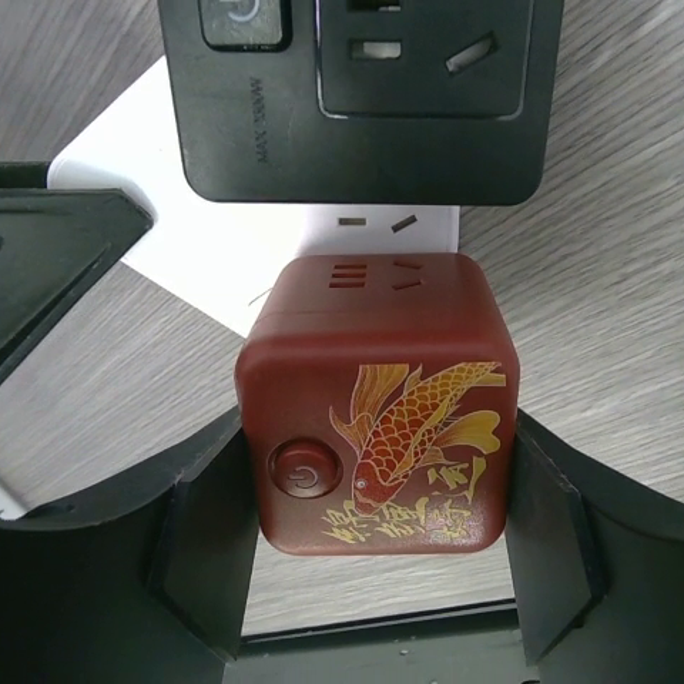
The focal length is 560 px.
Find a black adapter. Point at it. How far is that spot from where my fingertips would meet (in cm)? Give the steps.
Where the fingertips would meet: pixel (383, 409), depth ~ 14.9 cm
Black adapter: pixel (311, 100), depth ~ 10.5 cm
Ahead = object depth - fingertip depth = 10.5 - 14.9 = -4.4 cm
Right of the fingertips ~ -1.3 cm
Down from the fingertips ~ -6.3 cm
Straight-line distance = sqrt(ahead**2 + right**2 + down**2) = sqrt((-4.4)**2 + (-1.3)**2 + (-6.3)**2) = 7.8 cm
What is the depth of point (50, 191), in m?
0.144
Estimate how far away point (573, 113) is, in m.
0.157
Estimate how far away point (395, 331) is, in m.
0.106
